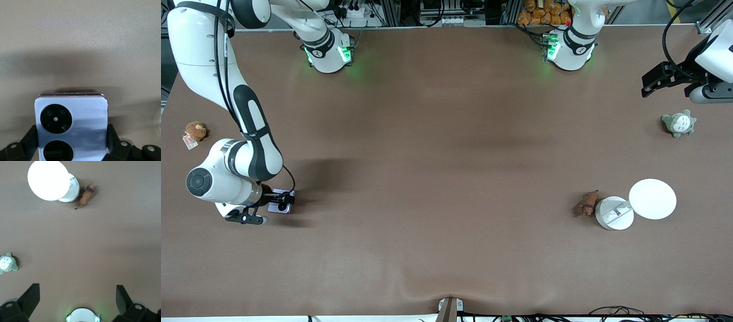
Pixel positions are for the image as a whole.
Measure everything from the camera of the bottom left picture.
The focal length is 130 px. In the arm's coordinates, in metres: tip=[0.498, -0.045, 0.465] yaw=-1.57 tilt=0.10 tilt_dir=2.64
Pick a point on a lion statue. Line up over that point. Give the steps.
Lion statue: pixel (86, 195)
Spot straight below the gripper: (89, 238)
Error right in the image ≈ -0.007 m
Error up in the image ≈ 0.185 m
Image right, in the arm's axes = (cos(yaw), sin(yaw)) = (cos(-1.57), sin(-1.57)) = (0.001, -1.000)
Image up, in the arm's axes = (-sin(yaw), cos(yaw)) = (1.000, 0.001)
Move = error right · image right + error up · image up = -0.007 · (0.001, -1.000) + 0.185 · (1.000, 0.001) = (0.185, 0.007) m
New position = tip + move = (0.498, -0.045) + (0.185, 0.007) = (0.683, -0.038) m
Length of the move = √(0.185² + 0.007²) = 0.185 m
Already lined up (within 0.02 m)? 0.185 ≥ 0.02, so no
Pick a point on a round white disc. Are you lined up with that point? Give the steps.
Round white disc: pixel (48, 179)
Spot straight below the gripper: (89, 238)
Error right in the image ≈ -0.104 m
Error up in the image ≈ 0.203 m
Image right, in the arm's axes = (cos(yaw), sin(yaw)) = (cos(-1.57), sin(-1.57)) = (0.001, -1.000)
Image up, in the arm's axes = (-sin(yaw), cos(yaw)) = (1.000, 0.001)
Move = error right · image right + error up · image up = -0.104 · (0.001, -1.000) + 0.203 · (1.000, 0.001) = (0.203, 0.104) m
New position = tip + move = (0.498, -0.045) + (0.203, 0.104) = (0.701, 0.059) m
Length of the move = √(0.203² + 0.104²) = 0.228 m
Lined up (within 0.02 m)? 0.228 ≥ 0.02, so no
